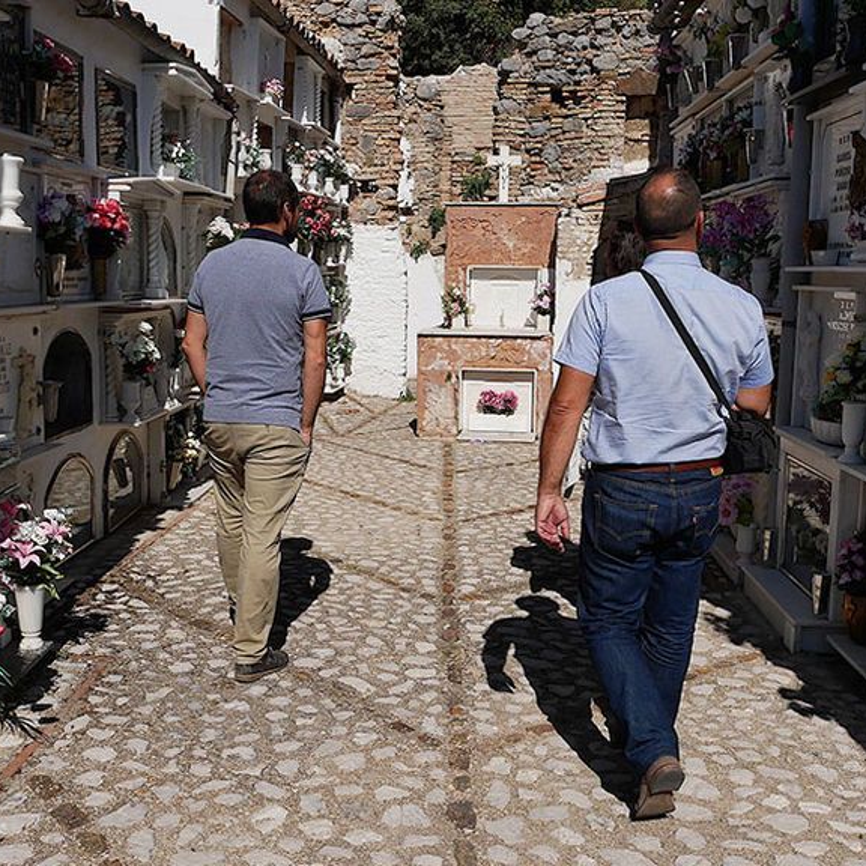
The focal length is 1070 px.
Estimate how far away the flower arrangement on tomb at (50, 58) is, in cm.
665.2
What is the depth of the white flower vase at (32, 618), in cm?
553.9
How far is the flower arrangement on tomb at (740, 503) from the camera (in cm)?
762.1
